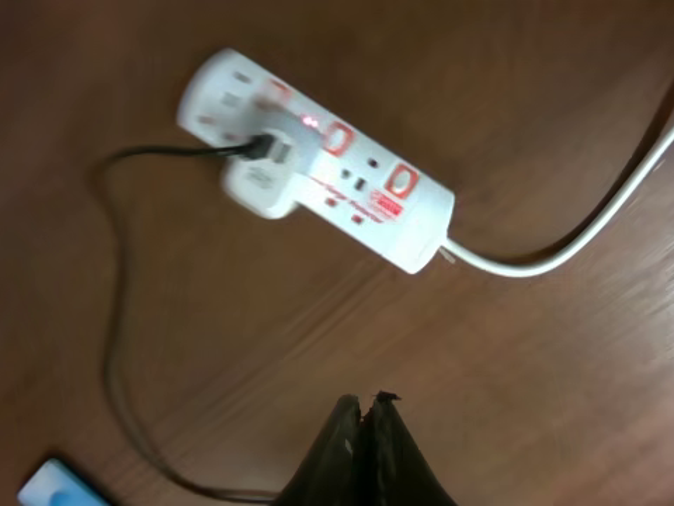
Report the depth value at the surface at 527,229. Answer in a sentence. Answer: Relative to the camera, the surface at 527,229 sits at a depth of 32.5 cm.
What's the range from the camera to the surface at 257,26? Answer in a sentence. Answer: From where the picture was taken, the surface at 257,26 is about 32.7 cm away.
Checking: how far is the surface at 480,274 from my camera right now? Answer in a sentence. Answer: Looking through the camera, the surface at 480,274 is about 34.0 cm away.
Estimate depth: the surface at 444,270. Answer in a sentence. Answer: The estimated depth of the surface at 444,270 from the camera is 34.5 cm.
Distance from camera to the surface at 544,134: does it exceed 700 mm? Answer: No.
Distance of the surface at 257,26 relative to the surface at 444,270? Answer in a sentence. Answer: Taking depth into account, the surface at 444,270 and the surface at 257,26 are 22.4 cm apart.
